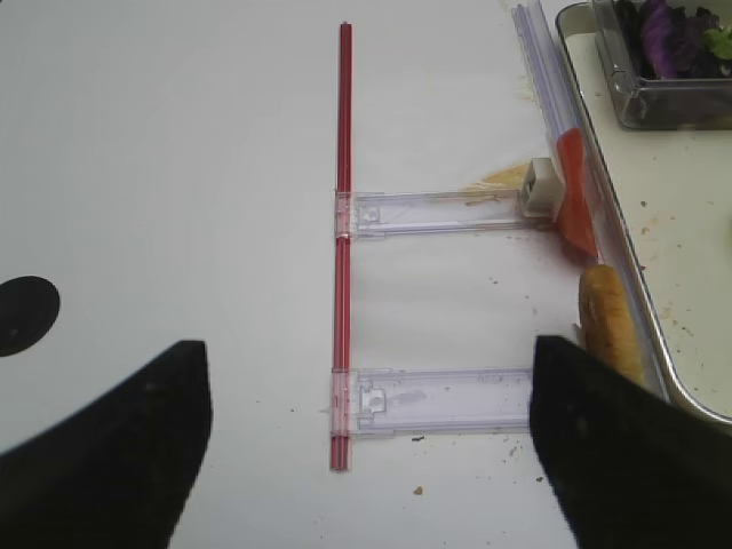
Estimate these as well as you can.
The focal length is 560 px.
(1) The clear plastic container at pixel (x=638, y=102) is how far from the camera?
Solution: Approx. 0.415 m.
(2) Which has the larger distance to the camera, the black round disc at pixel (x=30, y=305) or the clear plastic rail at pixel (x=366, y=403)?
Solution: The black round disc.
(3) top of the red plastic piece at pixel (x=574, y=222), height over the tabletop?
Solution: Approx. 0.047 m.
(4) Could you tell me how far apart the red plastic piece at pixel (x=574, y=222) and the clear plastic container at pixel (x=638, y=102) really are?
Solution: Approx. 0.124 m.
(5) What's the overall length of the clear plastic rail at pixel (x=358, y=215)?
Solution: Approx. 0.135 m.
